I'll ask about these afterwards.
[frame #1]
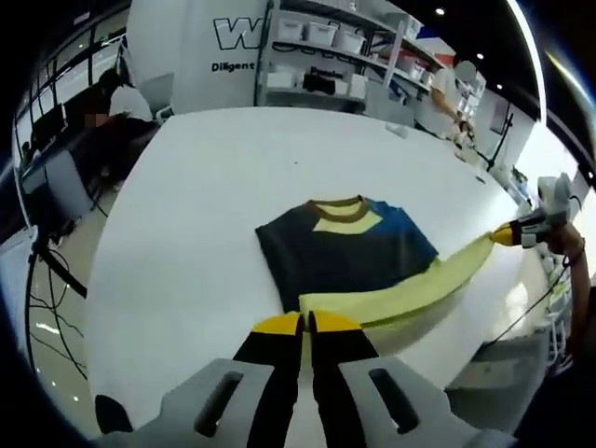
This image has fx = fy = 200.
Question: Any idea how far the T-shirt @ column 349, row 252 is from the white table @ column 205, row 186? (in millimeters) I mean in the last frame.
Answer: 325 mm.

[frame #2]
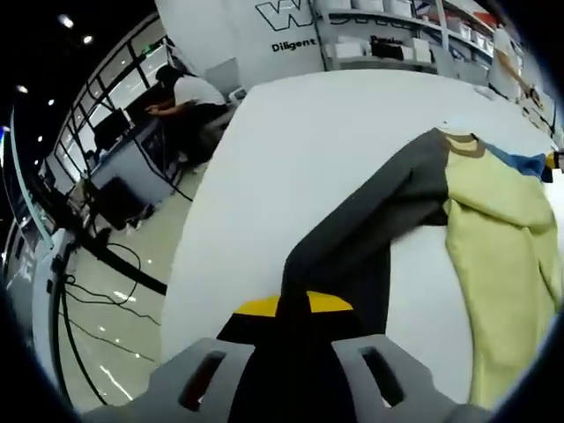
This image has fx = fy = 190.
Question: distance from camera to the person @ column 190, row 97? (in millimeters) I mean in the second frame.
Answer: 1253 mm.

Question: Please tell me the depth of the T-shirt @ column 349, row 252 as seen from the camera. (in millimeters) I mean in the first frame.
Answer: 324 mm.

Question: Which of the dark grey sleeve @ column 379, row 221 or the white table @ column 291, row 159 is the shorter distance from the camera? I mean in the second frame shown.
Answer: The dark grey sleeve.

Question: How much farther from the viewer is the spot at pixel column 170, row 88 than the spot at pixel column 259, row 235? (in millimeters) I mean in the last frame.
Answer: 955 mm.

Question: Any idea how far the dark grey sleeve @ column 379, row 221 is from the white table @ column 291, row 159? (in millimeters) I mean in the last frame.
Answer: 158 mm.

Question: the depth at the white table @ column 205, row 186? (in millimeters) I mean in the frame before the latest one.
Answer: 391 mm.

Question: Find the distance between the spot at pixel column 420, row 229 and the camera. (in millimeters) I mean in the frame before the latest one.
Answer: 409 mm.

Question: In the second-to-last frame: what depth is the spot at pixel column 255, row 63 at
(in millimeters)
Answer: 1796 mm.

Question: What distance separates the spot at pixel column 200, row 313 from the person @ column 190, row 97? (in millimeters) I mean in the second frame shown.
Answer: 1728 mm.

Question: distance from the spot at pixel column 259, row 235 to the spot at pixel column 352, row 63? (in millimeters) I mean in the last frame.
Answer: 2344 mm.

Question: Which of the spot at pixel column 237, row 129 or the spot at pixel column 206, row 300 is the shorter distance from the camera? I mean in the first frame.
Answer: The spot at pixel column 206, row 300.

